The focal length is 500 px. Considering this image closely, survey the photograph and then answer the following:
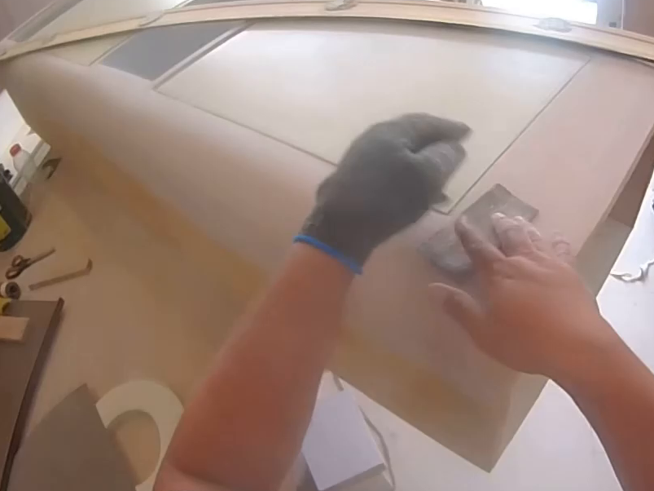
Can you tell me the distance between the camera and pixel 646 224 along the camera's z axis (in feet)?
5.483

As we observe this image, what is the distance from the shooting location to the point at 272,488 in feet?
1.234

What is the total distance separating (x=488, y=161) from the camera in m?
0.513

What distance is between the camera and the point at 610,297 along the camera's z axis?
62.59 inches

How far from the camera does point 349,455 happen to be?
1.176 m

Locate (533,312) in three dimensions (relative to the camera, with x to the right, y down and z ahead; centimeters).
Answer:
(14.7, 4.7, 33.4)

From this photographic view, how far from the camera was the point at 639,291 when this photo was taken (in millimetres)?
1557

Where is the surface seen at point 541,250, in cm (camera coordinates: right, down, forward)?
(17.1, 0.2, 37.7)

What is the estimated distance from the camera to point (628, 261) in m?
1.592

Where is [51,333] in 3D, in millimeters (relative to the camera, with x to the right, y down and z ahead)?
(-654, 177, 1020)

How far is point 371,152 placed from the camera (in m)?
0.359

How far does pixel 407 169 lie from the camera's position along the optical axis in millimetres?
355
